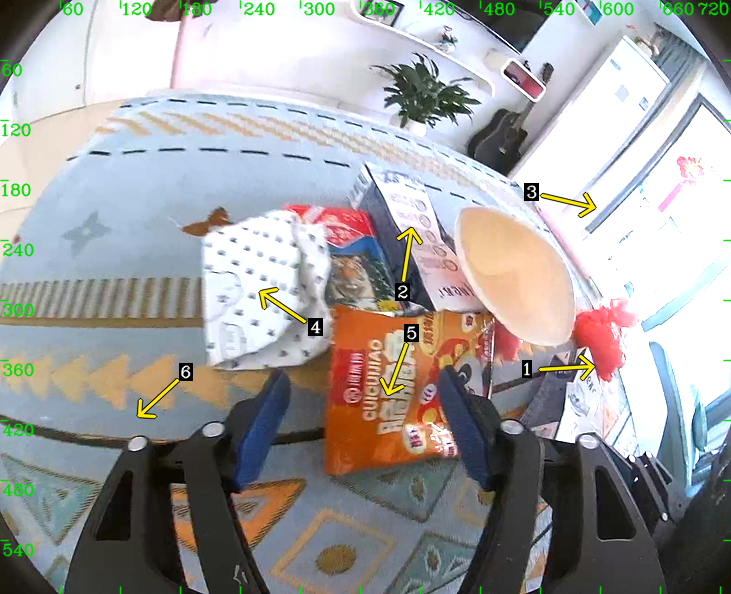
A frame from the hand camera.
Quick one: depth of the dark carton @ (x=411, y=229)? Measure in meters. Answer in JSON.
{"estimate_m": 0.167}
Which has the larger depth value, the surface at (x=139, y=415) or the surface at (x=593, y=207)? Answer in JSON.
{"estimate": "surface at (x=593, y=207)"}
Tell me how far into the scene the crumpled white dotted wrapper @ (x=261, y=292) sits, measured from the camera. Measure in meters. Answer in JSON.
{"estimate_m": 0.120}
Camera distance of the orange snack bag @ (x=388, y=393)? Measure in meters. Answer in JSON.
{"estimate_m": 0.113}
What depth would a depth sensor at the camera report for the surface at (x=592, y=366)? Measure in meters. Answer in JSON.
{"estimate_m": 0.186}
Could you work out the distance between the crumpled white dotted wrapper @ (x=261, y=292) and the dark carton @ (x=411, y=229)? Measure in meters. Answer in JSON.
{"estimate_m": 0.097}
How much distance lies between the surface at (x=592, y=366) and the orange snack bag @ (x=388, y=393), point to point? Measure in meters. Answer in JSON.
{"estimate_m": 0.207}
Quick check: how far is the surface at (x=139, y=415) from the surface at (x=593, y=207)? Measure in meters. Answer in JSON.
{"estimate_m": 2.530}
